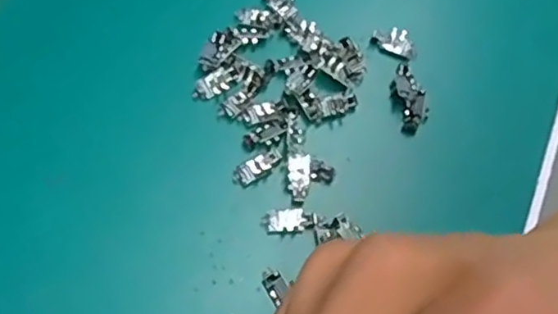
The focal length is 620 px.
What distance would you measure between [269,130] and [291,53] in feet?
0.160

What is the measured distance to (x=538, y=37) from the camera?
435 millimetres

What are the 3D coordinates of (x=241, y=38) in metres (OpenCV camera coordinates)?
(-0.021, -0.065, 0.339)

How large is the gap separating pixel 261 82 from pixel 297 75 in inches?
0.79

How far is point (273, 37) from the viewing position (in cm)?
34.3

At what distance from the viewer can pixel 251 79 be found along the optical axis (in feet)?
1.080

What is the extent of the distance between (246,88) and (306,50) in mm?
40

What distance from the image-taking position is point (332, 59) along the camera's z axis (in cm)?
33.9

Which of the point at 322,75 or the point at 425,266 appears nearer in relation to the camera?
the point at 425,266

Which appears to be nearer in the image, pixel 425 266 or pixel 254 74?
pixel 425 266

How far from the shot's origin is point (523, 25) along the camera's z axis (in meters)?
0.434

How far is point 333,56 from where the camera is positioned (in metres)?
0.339

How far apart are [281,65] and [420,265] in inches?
9.67

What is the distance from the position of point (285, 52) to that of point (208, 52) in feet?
0.140

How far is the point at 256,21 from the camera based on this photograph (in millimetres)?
345

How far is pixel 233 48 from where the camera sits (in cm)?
33.4

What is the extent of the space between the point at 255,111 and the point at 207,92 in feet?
0.090

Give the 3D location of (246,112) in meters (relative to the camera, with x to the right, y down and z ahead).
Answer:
(-0.017, -0.023, 0.323)

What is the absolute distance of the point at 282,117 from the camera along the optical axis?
0.323m

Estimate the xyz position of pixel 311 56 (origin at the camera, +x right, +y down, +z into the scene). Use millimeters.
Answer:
(18, -54, 335)
